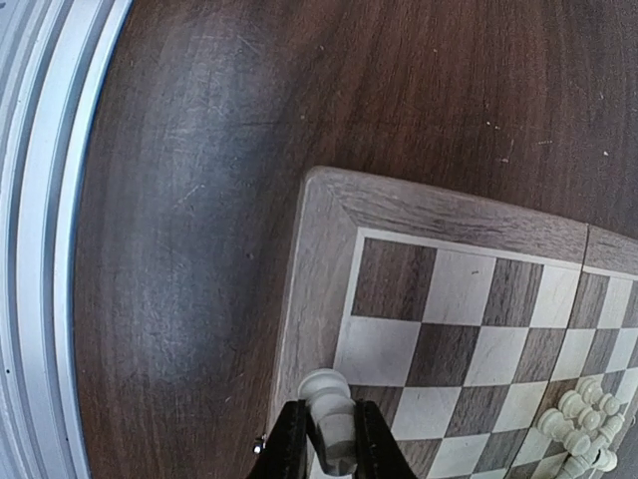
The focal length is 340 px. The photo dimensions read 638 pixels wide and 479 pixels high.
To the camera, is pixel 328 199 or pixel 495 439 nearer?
pixel 328 199

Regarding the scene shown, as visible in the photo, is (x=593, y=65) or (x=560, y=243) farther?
(x=593, y=65)

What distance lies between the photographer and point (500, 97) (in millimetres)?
149

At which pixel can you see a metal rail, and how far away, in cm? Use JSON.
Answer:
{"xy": [40, 249], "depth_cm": 13.2}

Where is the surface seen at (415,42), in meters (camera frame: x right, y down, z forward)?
(0.044, -0.094, 0.142)

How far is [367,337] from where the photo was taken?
129 mm

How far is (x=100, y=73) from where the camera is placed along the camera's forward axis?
0.127m

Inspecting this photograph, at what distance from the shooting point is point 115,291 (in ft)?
0.458

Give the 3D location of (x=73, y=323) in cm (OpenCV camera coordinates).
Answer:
(-13.0, 4.5, 13.9)

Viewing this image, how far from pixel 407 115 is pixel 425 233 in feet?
0.188

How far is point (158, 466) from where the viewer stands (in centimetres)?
15.2

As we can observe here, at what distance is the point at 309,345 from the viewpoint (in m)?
0.127

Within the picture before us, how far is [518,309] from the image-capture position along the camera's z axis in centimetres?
13.5

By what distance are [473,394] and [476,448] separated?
1.55 inches

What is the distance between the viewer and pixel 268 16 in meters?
0.133

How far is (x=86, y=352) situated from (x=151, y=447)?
6.6cm
